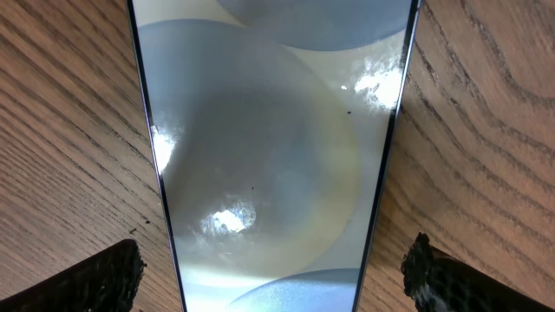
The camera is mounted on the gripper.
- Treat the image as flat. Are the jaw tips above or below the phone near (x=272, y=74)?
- Below
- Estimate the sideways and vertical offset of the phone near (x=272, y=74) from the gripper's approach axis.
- 1 mm to the left / 57 mm up
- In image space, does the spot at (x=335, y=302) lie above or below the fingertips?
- Below
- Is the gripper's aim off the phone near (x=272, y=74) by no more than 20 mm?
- No
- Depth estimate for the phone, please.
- 84 mm
